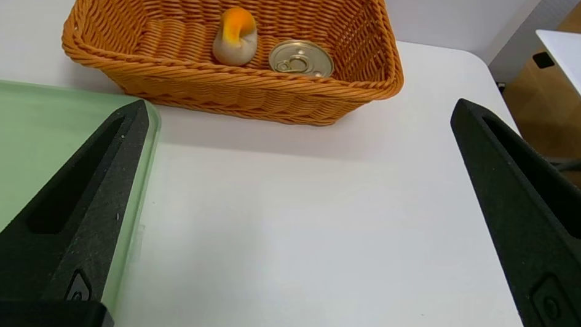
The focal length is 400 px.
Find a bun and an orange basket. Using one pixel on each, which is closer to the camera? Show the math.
Bun: pixel (234, 35), depth ~ 41.2 cm
Orange basket: pixel (235, 84), depth ~ 32.9 cm
Compare the depths: 32.9 < 41.2
Answer: orange basket
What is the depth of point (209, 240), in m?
0.325
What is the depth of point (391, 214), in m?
0.368
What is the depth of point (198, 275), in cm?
30.5
